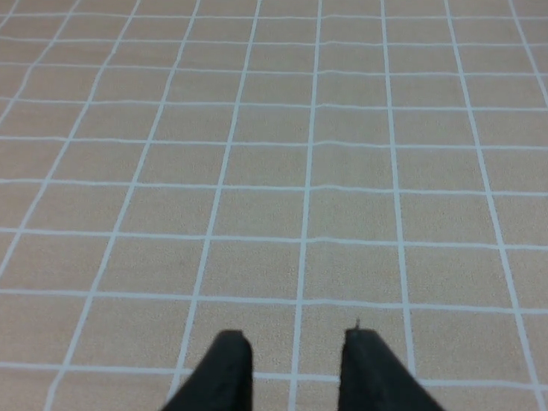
Figure out whether the surface at <118, 348> or the surface at <541, 172> is nearer the camera. the surface at <118, 348>
In terms of distance to the camera, which is greater: the surface at <112, 218> or the surface at <481, 306>? the surface at <112, 218>
I need to know if the surface at <453, 397> is closer than 23 in to the camera. yes
Where along the depth axis is the surface at <367, 193>, counting from the camera? approximately 14.0 in
How far is the surface at <541, 172> from the surface at <367, 193>? approximately 3.8 in
The surface at <78, 212>: less than 30 in from camera? yes
